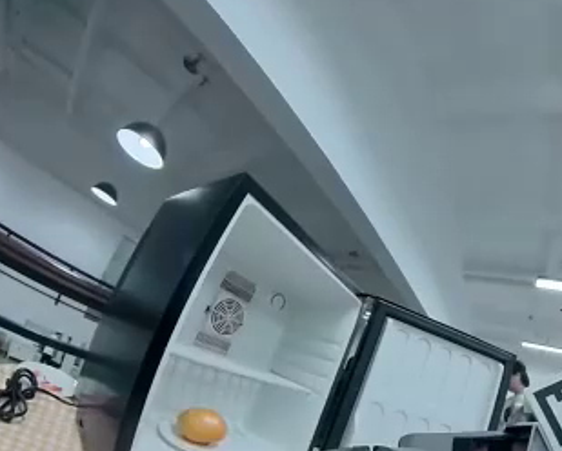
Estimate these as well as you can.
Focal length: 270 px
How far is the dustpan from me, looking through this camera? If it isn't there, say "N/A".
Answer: N/A
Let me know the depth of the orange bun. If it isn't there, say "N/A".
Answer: 41.2 centimeters
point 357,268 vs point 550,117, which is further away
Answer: point 357,268
